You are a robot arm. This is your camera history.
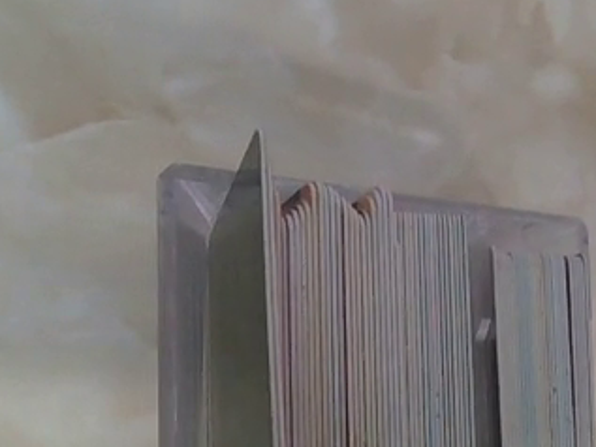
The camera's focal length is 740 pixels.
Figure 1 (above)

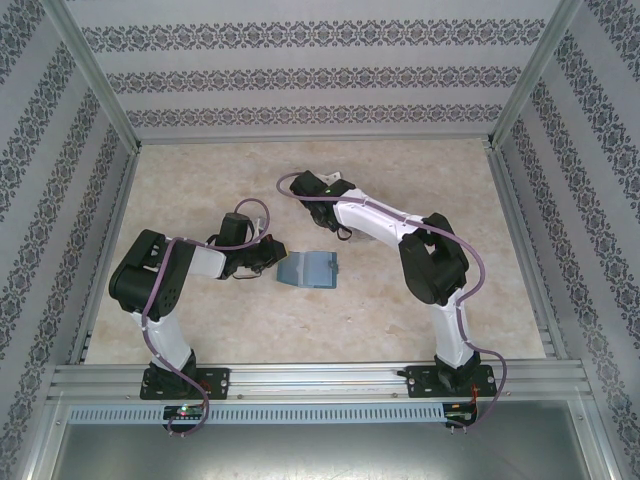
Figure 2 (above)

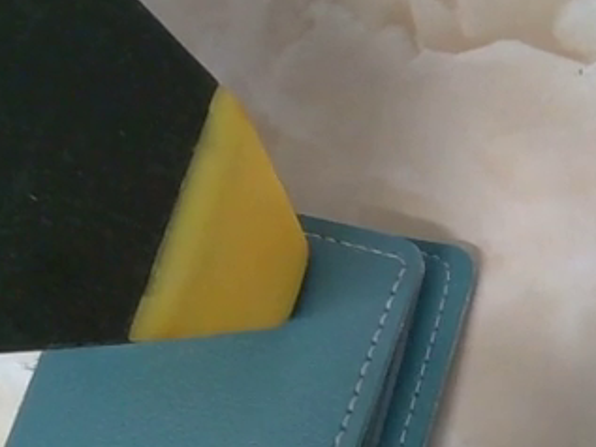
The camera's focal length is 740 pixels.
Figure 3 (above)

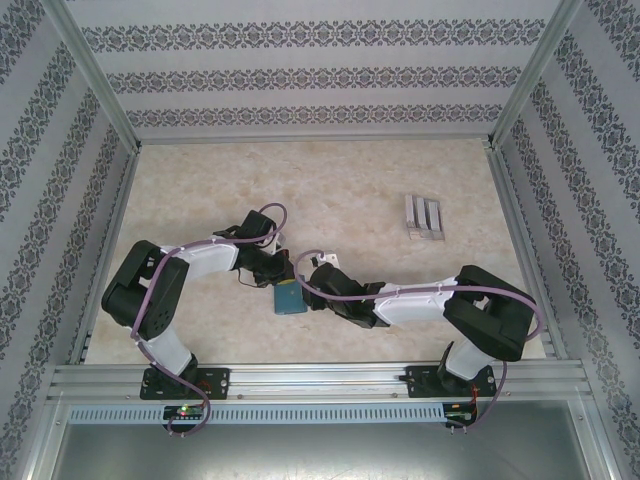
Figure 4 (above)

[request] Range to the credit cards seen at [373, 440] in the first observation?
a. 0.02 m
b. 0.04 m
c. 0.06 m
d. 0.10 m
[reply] d. 0.10 m
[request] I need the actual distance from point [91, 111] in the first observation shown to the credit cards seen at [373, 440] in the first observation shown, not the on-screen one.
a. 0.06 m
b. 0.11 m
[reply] b. 0.11 m
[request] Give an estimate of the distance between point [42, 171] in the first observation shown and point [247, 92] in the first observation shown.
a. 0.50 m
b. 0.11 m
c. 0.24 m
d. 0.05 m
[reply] d. 0.05 m
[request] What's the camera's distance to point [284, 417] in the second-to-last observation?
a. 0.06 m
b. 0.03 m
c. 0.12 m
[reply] c. 0.12 m
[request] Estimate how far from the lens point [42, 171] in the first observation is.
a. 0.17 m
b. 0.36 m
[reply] a. 0.17 m
